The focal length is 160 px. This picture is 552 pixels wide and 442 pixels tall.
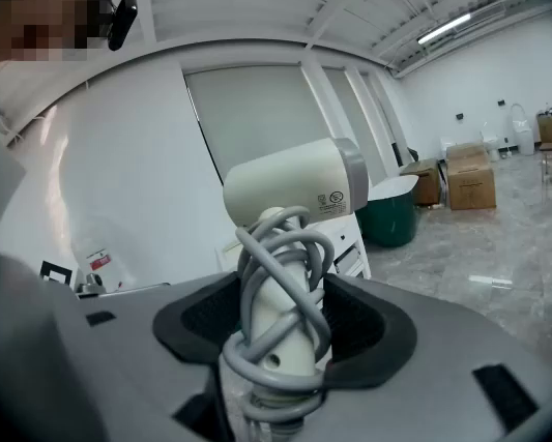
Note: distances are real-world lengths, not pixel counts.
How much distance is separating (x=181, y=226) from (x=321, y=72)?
2.513 metres

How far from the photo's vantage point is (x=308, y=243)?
0.091 metres

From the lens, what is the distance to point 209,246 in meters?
1.197

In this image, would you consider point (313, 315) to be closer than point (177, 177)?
Yes

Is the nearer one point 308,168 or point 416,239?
point 308,168

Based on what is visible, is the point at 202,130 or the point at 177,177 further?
the point at 202,130

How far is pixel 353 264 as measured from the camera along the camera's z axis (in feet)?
3.814

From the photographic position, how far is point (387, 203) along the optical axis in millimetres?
1106

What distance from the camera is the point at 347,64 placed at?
1.839 metres

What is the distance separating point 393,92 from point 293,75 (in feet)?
8.519

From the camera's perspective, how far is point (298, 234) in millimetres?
87

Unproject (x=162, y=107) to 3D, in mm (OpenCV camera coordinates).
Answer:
(-978, -912, 941)

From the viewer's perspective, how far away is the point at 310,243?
0.091 meters

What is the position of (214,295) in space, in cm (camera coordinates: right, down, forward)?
(-2.8, 3.5, 6.9)

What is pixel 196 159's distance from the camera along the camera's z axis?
1.104 m

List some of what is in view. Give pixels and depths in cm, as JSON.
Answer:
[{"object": "handle", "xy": [277, 302], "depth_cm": 7.6}, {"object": "barrel", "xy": [295, 188], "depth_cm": 10.7}]

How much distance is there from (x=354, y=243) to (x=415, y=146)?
3.393 meters

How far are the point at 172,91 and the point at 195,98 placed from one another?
25.7 cm
